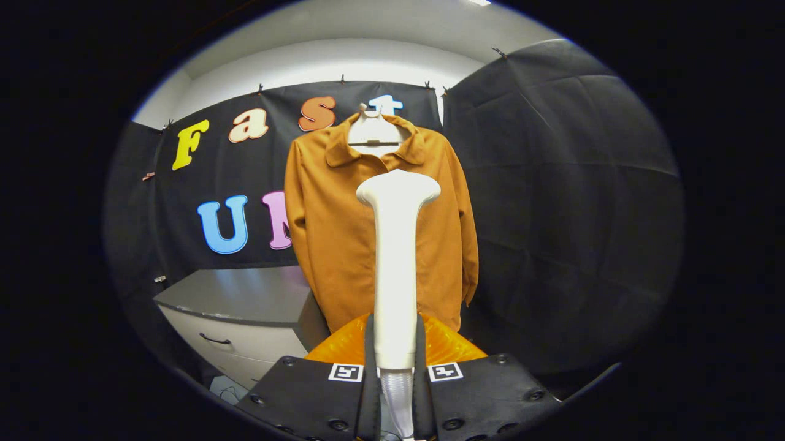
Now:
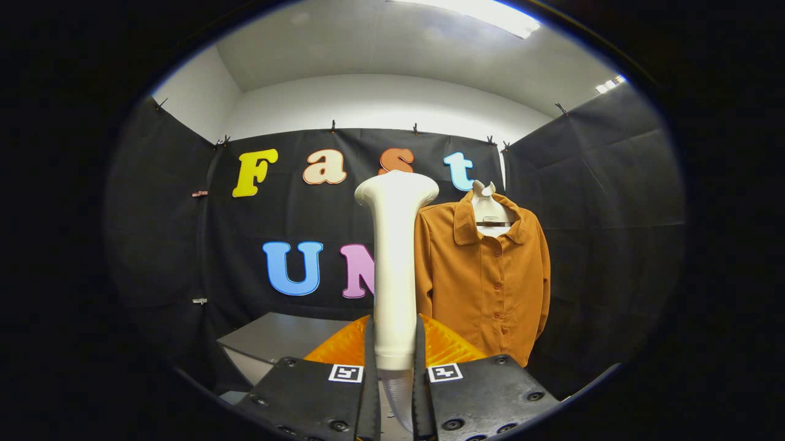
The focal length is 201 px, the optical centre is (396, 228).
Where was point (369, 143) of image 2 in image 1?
[292, 97]
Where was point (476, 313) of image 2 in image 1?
[362, 250]
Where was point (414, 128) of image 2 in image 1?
[341, 79]
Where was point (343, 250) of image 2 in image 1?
[265, 198]
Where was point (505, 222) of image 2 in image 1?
[399, 142]
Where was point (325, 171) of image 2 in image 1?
[248, 129]
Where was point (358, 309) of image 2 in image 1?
[286, 260]
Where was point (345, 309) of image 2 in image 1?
[276, 261]
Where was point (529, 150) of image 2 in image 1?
[466, 91]
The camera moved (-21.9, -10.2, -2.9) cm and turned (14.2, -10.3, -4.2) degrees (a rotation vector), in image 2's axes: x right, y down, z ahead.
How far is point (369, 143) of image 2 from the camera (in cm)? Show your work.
Same point in image 1: (292, 97)
Lens distortion: too large to triangulate
Estimated depth ≈ 110.7 cm
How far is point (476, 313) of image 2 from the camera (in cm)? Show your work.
Same point in image 1: (362, 250)
Lens distortion: too large to triangulate
Estimated depth ≈ 45.6 cm
